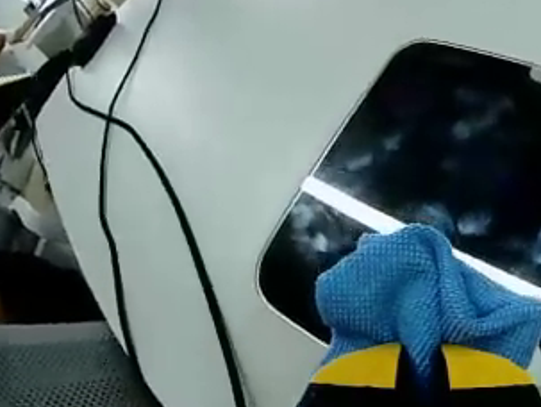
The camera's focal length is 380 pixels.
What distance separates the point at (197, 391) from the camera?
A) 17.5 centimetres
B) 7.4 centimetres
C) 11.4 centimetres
A)

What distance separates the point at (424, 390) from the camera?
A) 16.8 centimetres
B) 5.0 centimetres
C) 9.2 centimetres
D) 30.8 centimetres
C)

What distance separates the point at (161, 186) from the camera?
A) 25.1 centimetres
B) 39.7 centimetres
A)

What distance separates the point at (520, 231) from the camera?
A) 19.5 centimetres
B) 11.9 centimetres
B)

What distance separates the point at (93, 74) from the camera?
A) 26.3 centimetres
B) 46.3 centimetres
B)

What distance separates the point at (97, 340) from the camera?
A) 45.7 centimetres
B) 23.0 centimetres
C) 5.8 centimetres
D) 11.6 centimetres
B)

